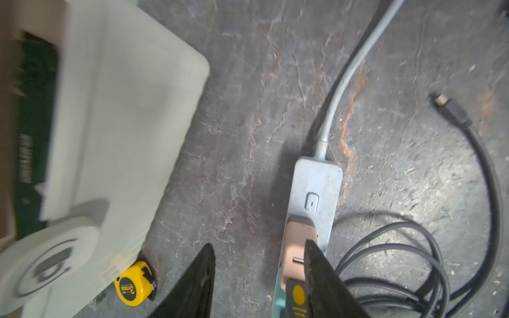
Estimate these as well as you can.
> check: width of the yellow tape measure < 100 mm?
Yes.
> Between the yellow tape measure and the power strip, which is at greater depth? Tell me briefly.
Looks like the yellow tape measure.
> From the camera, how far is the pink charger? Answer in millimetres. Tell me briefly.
Maybe 138 mm.
